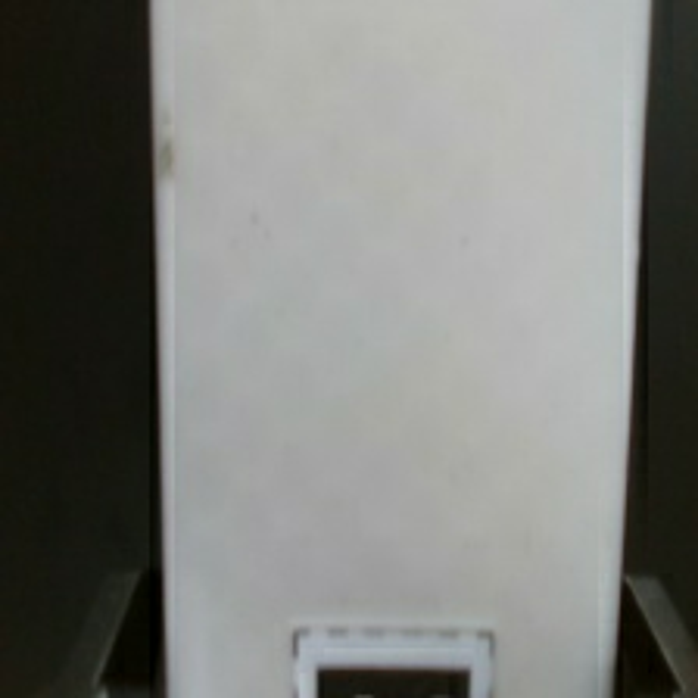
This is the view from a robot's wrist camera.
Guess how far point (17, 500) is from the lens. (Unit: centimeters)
23.3 centimetres, roughly.
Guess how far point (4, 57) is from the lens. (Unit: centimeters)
21.8 centimetres, roughly.
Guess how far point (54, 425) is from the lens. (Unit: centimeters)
22.9 centimetres, roughly.
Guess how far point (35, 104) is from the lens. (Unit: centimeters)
21.9 centimetres, roughly.
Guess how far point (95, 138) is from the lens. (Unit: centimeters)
21.8 centimetres, roughly.
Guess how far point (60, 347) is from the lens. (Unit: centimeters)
22.6 centimetres, roughly.
